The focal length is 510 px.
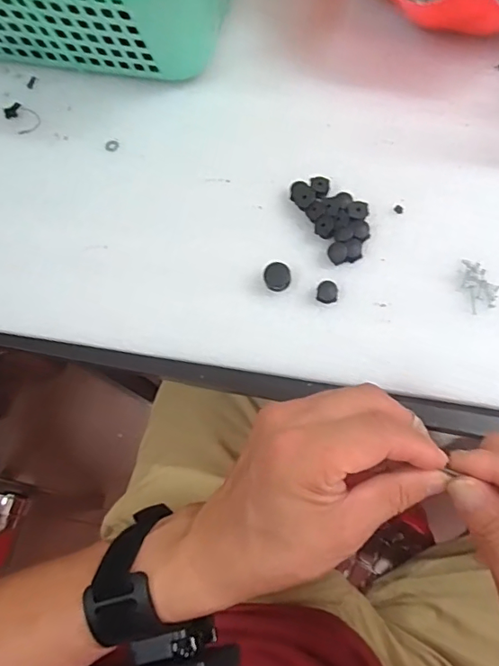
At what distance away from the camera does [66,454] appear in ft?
3.704

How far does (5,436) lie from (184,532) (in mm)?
967

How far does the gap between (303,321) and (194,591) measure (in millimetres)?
162

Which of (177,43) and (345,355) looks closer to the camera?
(345,355)

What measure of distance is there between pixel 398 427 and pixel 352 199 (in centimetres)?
16.9

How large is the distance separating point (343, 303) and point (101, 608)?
0.694 feet

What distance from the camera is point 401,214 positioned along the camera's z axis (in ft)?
1.085

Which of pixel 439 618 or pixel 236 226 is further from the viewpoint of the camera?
pixel 439 618

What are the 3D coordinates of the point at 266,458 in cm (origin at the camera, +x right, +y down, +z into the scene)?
(0.9, 5.5, 22.2)

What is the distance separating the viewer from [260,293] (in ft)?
1.074

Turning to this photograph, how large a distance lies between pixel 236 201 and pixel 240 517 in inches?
8.32

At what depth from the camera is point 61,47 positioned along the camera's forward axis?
14.35 inches

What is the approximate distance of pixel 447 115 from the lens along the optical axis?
34.8 cm

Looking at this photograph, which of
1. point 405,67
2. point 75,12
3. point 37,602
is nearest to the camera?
point 37,602

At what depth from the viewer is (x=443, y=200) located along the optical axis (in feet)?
1.078

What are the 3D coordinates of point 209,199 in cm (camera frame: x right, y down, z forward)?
(-2.5, -9.2, 35.5)

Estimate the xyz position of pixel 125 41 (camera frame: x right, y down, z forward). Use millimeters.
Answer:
(-78, -190, 346)

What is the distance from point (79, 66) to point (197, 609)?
0.365 metres

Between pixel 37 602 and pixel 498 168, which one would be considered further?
pixel 498 168

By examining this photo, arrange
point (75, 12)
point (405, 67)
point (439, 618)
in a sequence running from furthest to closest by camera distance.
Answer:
point (439, 618) > point (405, 67) > point (75, 12)

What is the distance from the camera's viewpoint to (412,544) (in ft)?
1.714

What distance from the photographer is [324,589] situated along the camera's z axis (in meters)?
0.414

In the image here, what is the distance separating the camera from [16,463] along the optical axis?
3.677 feet
